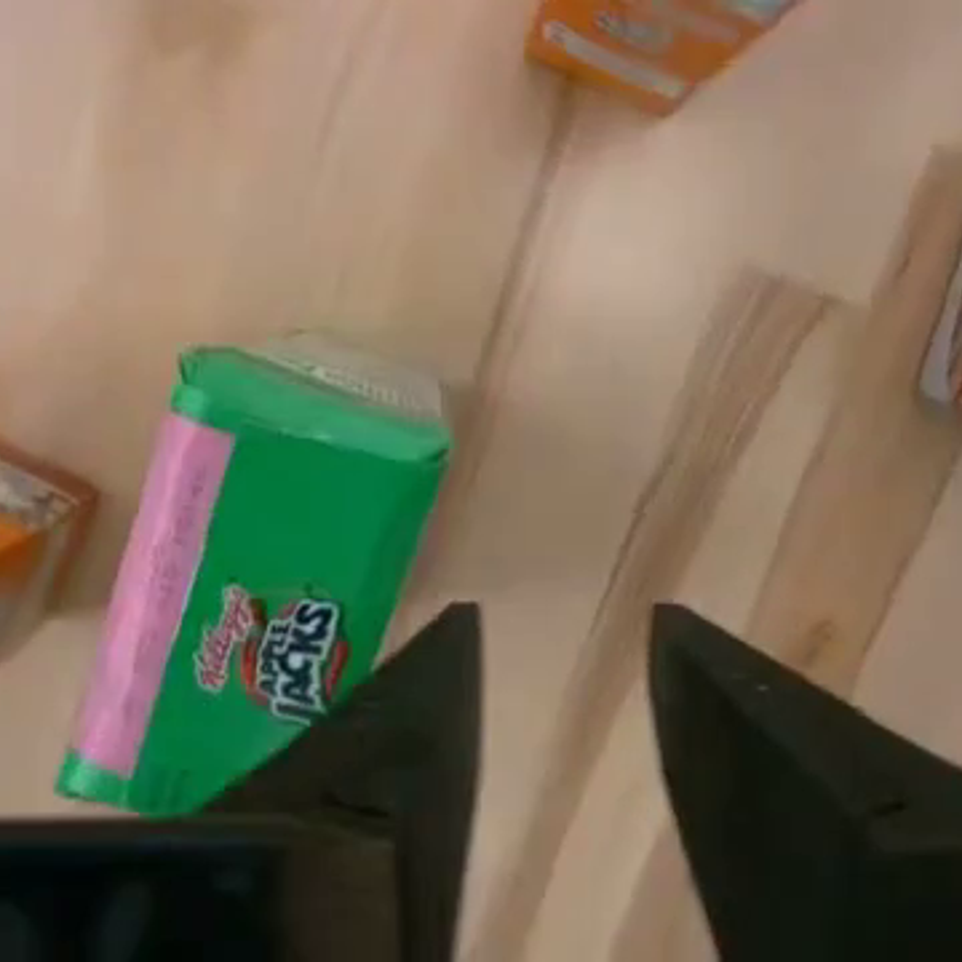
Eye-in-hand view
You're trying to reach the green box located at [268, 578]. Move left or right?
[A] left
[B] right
[A] left
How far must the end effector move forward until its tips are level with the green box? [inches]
0.6 inches
